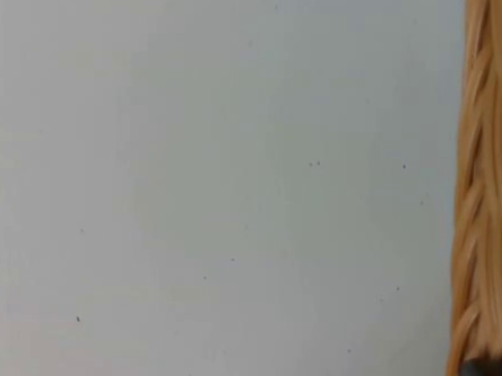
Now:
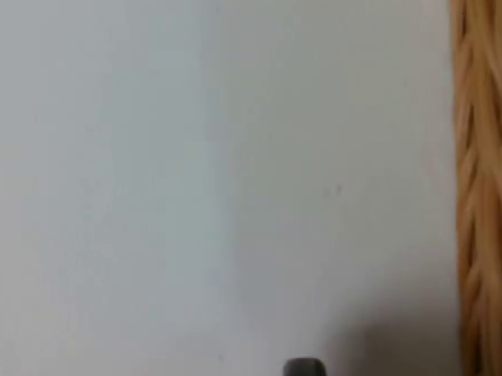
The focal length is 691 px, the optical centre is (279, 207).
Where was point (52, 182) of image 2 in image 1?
[147, 140]
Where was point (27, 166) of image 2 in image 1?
[132, 129]
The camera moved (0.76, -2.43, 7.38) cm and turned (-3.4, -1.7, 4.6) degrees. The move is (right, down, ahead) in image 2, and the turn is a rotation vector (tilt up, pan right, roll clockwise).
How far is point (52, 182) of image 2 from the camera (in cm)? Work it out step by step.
Match in image 1: (147, 140)
Lens distortion: small
Without the rotation = (147, 140) rotated by (3.4, 1.7, -4.6) degrees = (161, 109)
Disparity in x = 161 − 52 = 109 px
Pixels from centre = 161 − 279 = -118 px
Depth = (focal length × move right − pixels from centre × move ahead) / disparity = (691 × 0.76 − (-118) × 7.38) / 109 = (525.16 − (-870.84)) / 109 = 1396 / 109 = 12.8 cm
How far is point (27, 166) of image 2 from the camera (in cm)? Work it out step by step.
Match in image 1: (132, 129)
Lens distortion: small
Without the rotation = (132, 129) rotated by (3.4, 1.7, -4.6) degrees = (145, 99)
Disparity in x = 145 − 27 = 118 px
Pixels from centre = 145 − 279 = -134 px
Depth = (focal length × move right − pixels from centre × move ahead) / disparity = (691 × 0.76 − (-134) × 7.38) / 118 = (525.16 − (-988.92)) / 118 = 1514.08 / 118 = 12.8 cm
